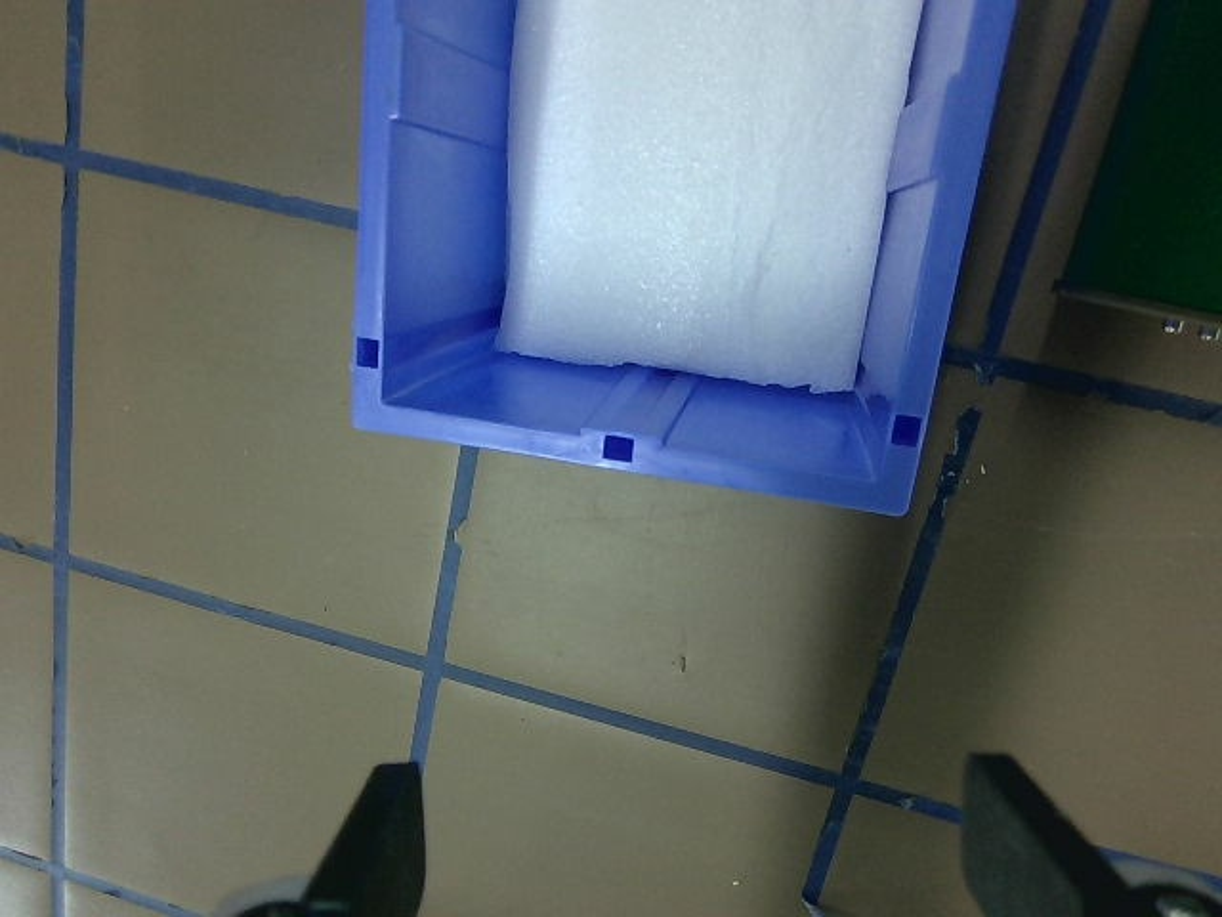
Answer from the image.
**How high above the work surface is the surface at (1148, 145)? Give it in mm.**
approximately 56 millimetres

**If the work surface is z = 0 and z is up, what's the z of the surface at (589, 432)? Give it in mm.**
approximately 134 millimetres

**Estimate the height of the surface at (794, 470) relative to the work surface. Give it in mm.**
approximately 134 millimetres

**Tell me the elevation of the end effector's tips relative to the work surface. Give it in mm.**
approximately 295 millimetres

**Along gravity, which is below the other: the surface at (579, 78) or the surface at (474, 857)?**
the surface at (474, 857)

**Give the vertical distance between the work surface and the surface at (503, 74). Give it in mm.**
approximately 36 millimetres

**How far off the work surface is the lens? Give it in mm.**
approximately 434 millimetres

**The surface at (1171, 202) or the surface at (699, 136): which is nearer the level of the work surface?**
the surface at (699, 136)

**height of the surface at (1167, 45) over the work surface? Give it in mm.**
approximately 49 millimetres

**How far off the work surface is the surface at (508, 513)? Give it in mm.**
approximately 0 millimetres

